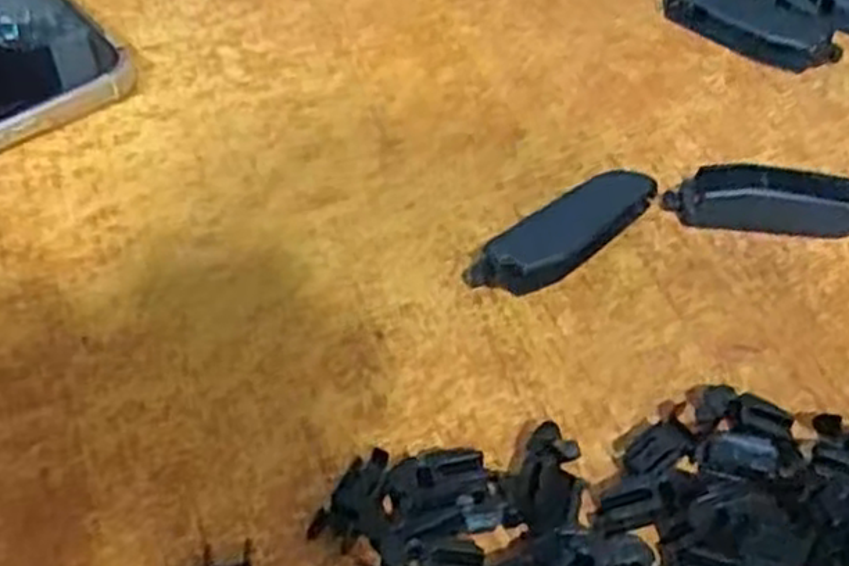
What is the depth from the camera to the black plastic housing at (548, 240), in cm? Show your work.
Edge pixels: (477, 288), (649, 176)
Real size across the view ≈ 6.9 cm
Apparent size = √((649 - 477)² + (288 - 176)²) = 205 px
Focal length ≈ 970 px
Depth = focal length · real size / apparent size = 970 · 6.9 / 205 = 32.6 cm
